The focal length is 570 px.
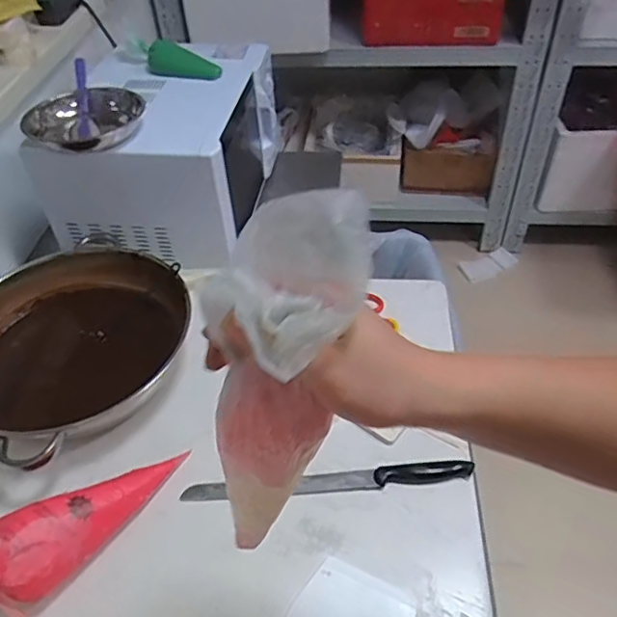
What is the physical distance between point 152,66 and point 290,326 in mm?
949

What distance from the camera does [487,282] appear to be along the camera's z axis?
216.0 centimetres

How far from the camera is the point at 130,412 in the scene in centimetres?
78.3

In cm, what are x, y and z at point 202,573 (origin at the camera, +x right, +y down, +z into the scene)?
(-12.2, 30.7, 65.8)

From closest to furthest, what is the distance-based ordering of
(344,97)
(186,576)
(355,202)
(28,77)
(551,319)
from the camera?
(355,202) → (186,576) → (28,77) → (551,319) → (344,97)

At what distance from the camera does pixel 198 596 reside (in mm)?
639

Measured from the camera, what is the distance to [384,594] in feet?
2.10

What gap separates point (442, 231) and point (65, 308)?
159.5 centimetres

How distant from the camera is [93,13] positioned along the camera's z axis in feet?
4.24

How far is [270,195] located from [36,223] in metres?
0.49

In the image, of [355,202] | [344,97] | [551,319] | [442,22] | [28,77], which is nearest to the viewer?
[355,202]

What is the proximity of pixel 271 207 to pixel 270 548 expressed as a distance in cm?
50.4

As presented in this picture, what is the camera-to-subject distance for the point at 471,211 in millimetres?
2217

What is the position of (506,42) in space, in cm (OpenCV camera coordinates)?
(59.3, -79.5, 169.8)

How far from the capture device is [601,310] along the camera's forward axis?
2.15 meters

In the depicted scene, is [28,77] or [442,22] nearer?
[28,77]

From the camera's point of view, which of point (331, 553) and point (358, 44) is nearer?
point (331, 553)

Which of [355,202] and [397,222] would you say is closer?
[355,202]

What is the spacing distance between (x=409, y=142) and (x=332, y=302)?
6.277 feet

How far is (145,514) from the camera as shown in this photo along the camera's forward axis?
2.319 ft

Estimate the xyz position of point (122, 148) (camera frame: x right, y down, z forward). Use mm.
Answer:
(-287, -247, 879)

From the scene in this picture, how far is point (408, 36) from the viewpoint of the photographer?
166.8 centimetres

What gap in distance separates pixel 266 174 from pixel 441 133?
1.09m
